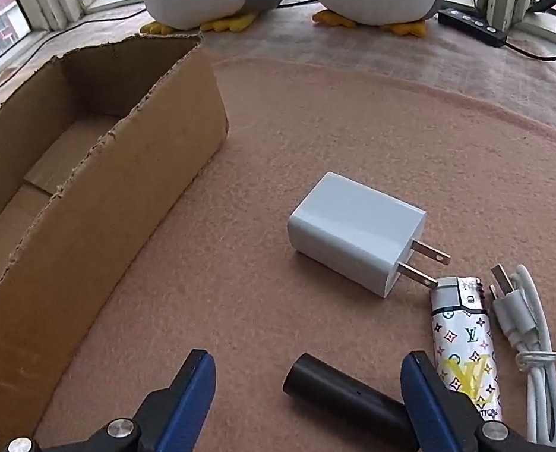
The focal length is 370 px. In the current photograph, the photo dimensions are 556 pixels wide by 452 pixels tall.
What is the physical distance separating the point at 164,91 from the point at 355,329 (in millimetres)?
129

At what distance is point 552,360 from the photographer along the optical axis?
96mm

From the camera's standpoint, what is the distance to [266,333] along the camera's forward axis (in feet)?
0.467

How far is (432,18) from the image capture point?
0.299 metres

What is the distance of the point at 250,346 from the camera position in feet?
0.460

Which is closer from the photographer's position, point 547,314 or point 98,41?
point 547,314

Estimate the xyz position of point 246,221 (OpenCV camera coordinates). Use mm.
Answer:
(-15, -2, 178)

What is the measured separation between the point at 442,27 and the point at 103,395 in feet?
1.237

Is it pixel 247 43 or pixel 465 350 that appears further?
pixel 247 43

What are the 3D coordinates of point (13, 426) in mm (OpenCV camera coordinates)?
(-120, 84, 113)

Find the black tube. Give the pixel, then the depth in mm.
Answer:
[345, 405], 107 mm

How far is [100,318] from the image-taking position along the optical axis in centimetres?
16.0

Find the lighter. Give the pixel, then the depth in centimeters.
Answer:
(464, 347), 11.4 centimeters

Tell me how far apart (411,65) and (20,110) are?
11.74 inches

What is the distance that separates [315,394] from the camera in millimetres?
111

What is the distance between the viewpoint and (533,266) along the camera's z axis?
0.136m

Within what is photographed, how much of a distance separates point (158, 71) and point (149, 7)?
0.753 ft

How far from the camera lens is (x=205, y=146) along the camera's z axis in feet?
0.643

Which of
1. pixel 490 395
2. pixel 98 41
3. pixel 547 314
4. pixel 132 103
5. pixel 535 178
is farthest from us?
pixel 98 41
